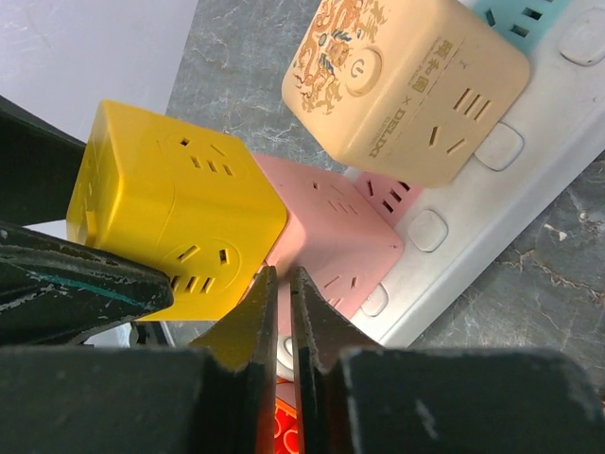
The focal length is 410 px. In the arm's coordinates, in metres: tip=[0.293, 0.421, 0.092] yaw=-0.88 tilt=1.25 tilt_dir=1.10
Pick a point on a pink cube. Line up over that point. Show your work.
Pink cube: at (337, 240)
Spot straight below the gripper: (341, 277)
Gap right in the picture: about 0.012 m
Gap up in the picture: about 0.012 m
Picture right, in the arm's axes = (cos(yaw), sin(yaw)) = (cos(-0.88), sin(-0.88)) = (0.637, -0.771)
Picture up, in the arm's axes = (-sin(yaw), cos(yaw)) = (0.771, 0.637)
Move = gap right * picture right + gap up * picture up = 0.012 * (0.637, -0.771) + 0.012 * (0.771, 0.637) = (0.017, -0.002) m
New position = tip + move = (0.293, 0.421) + (0.017, -0.002) = (0.310, 0.419) m
Length of the move = sqrt(0.017^2 + (-0.002)^2) = 0.017 m
Already lined up (within 0.02 m)? 0.017 < 0.02, so yes
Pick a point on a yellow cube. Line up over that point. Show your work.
Yellow cube: at (176, 205)
Spot straight below the gripper: (341, 277)
Gap right in the picture: about 0.003 m
Gap up in the picture: about 0.018 m
Picture right, in the arm's axes = (cos(yaw), sin(yaw)) = (cos(-0.88), sin(-0.88)) = (0.637, -0.771)
Picture up, in the arm's axes = (-sin(yaw), cos(yaw)) = (0.771, 0.637)
Move = gap right * picture right + gap up * picture up = 0.003 * (0.637, -0.771) + 0.018 * (0.771, 0.637) = (0.016, 0.009) m
New position = tip + move = (0.293, 0.421) + (0.016, 0.009) = (0.309, 0.430) m
Length of the move = sqrt(0.016^2 + 0.009^2) = 0.018 m
Already lined up (within 0.02 m)? 0.018 < 0.02, so yes
